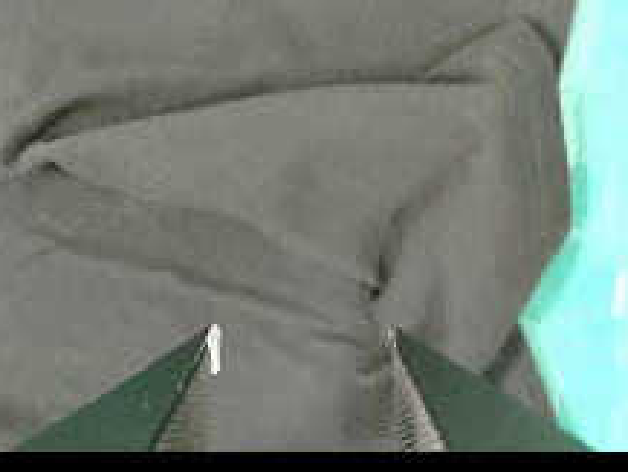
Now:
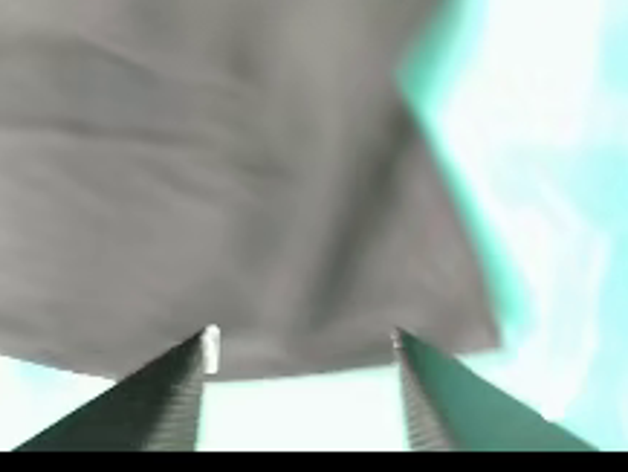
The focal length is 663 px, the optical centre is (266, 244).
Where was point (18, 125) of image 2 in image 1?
[148, 261]
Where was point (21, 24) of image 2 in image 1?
[172, 175]
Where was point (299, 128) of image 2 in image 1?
[422, 318]
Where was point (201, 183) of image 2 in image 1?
[315, 347]
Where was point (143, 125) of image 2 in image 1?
[269, 284]
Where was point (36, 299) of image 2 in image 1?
hidden
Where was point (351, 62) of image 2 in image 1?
[481, 272]
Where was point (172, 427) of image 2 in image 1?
on the gripper
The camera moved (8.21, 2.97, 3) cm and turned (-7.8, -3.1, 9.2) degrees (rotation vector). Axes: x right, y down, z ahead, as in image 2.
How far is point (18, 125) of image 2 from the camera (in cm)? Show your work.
Match in image 1: (148, 261)
Lens distortion: small
Without the rotation = (148, 261) rotated by (7.8, 3.1, -9.2) degrees = (181, 187)
Shift in x = 181 - 18 = 163 px
Pixels from centre = 181 - 266 = -85 px
Depth = (focal length * move right - pixels from centre * move ahead) / shift = (663 * 8.21 - (-85) * 3) / 163 = (5443.23 - (-255)) / 163 = 5698.23 / 163 = 35.0 cm
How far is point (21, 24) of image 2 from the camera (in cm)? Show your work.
Match in image 1: (172, 175)
Lens distortion: small
Without the rotation = (172, 175) rotated by (7.8, 3.1, -9.2) degrees = (189, 97)
Shift in x = 189 - 21 = 168 px
Pixels from centre = 189 - 266 = -77 px
Depth = (focal length * move right - pixels from centre * move ahead) / shift = (663 * 8.21 - (-77) * 3) / 168 = (5443.23 - (-231)) / 168 = 5674.23 / 168 = 33.8 cm
